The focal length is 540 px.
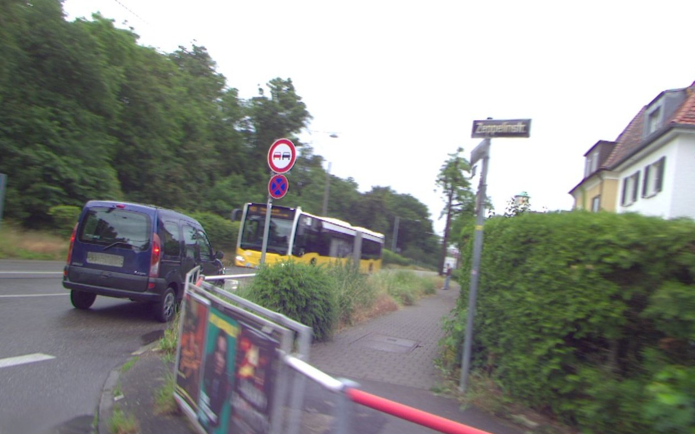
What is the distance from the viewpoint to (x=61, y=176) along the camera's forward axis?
24812mm

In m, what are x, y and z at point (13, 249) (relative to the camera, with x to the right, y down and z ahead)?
(-10.10, 0.97, 16.38)

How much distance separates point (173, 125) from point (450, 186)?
17.8 m

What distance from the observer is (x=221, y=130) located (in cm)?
4762

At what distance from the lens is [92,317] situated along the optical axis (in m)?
8.44

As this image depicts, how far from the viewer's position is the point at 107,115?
29.7 metres

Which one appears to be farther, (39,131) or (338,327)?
(39,131)

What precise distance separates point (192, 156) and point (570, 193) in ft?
91.9

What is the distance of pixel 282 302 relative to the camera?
7781mm

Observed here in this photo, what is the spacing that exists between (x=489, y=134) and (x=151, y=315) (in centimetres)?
579

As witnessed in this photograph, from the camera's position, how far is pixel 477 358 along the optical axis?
633 cm

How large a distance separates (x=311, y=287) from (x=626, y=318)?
4.65 metres

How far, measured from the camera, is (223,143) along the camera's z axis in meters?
45.4

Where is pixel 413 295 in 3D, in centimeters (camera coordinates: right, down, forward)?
(218, 251, 1775)

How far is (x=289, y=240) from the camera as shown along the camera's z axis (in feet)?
75.4

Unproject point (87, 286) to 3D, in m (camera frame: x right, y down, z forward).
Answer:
(-3.94, 1.02, 8.17)

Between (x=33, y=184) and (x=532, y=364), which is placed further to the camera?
(x=33, y=184)

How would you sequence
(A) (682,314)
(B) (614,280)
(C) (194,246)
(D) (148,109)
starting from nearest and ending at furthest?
(A) (682,314) → (B) (614,280) → (C) (194,246) → (D) (148,109)

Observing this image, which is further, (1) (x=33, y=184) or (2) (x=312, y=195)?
(2) (x=312, y=195)

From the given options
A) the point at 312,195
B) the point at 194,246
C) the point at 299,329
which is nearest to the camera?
the point at 299,329

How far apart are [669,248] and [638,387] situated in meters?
1.06

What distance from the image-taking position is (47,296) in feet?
32.2

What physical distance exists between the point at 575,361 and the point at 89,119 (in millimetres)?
26917
